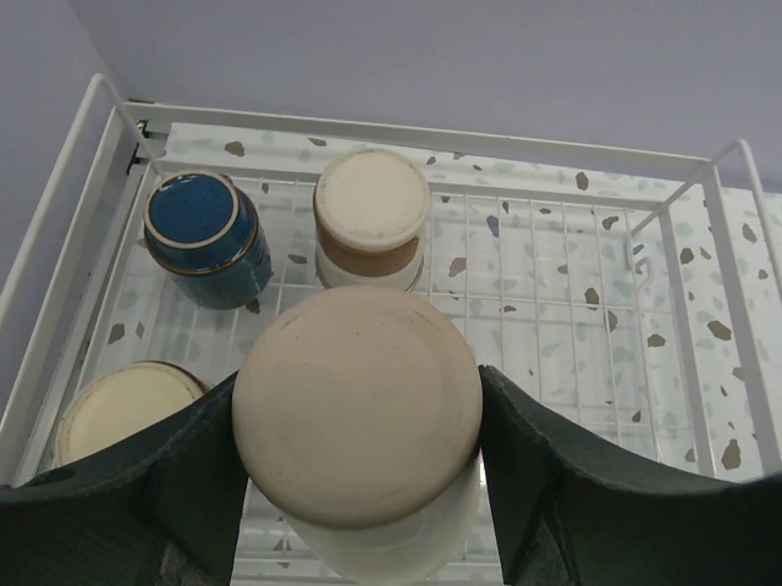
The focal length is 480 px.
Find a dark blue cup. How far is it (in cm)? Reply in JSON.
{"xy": [204, 237], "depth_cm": 25.4}
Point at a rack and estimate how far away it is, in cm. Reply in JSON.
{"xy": [620, 292], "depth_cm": 40.5}
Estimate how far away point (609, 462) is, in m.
0.077
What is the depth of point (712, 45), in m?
0.335
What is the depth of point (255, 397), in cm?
11.4
